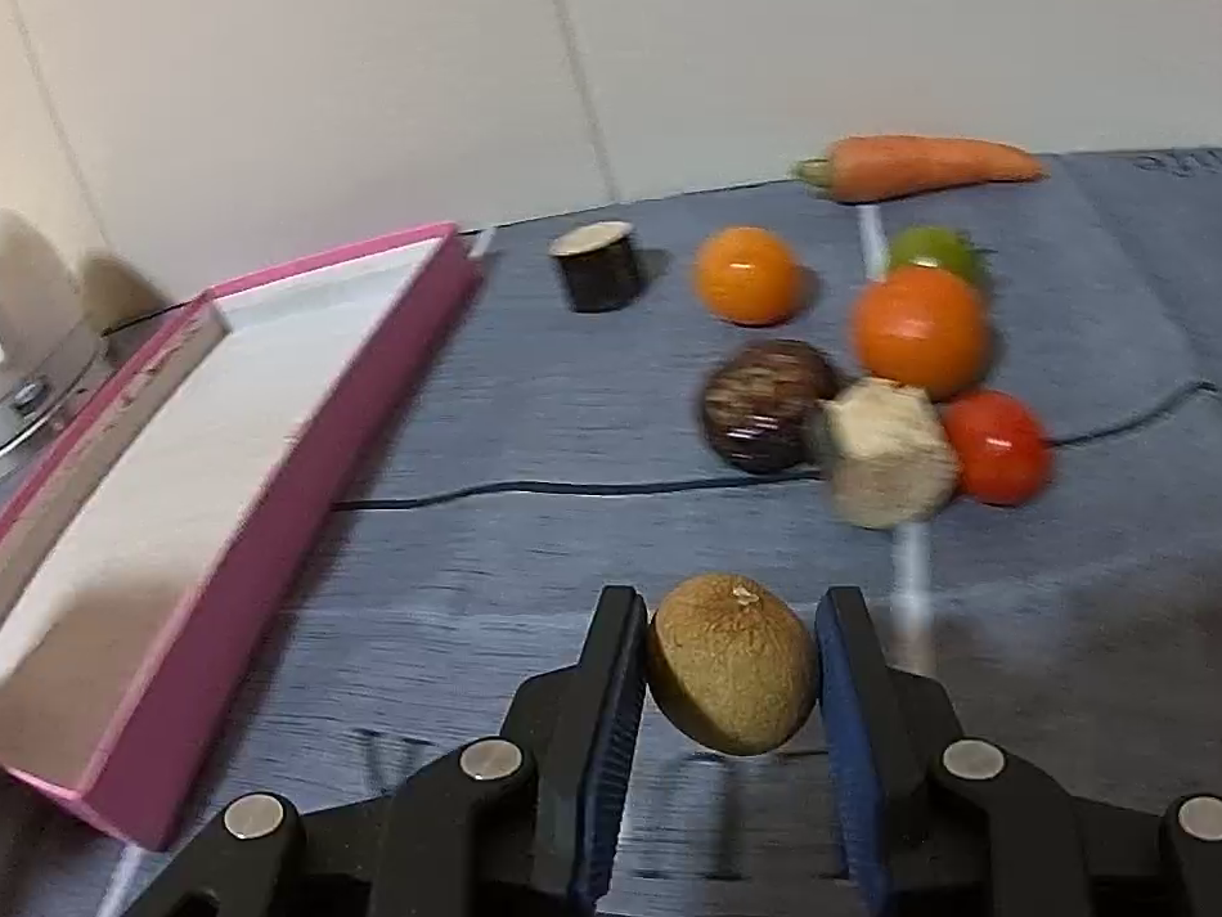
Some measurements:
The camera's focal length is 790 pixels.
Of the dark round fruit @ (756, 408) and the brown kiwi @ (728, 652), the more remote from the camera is the dark round fruit.
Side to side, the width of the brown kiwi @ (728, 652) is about 2.7 centimeters.
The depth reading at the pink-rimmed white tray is 23.8 centimeters.
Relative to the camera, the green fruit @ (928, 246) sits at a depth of 24.4 centimeters.
